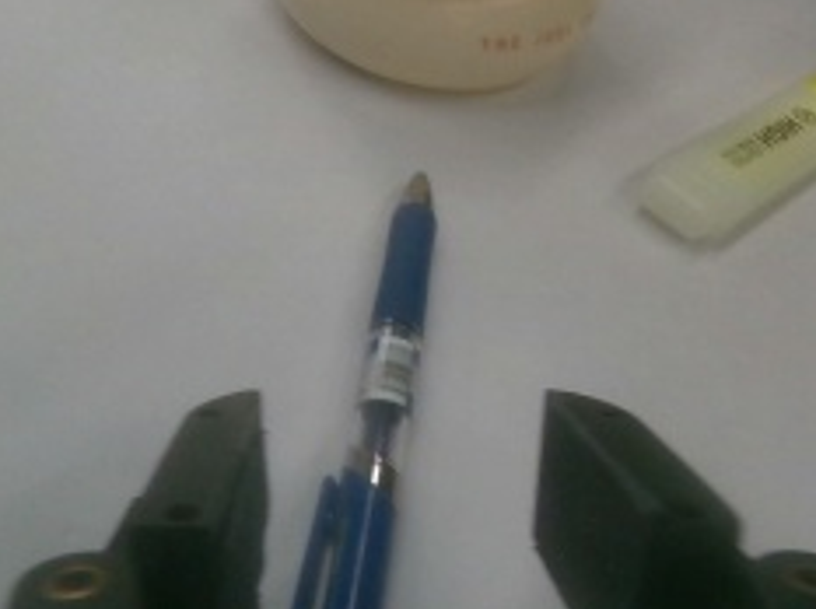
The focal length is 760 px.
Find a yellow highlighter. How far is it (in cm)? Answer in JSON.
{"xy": [740, 169], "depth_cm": 20.2}
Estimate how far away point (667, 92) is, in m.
0.244
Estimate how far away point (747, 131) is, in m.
0.213
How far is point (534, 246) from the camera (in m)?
0.197
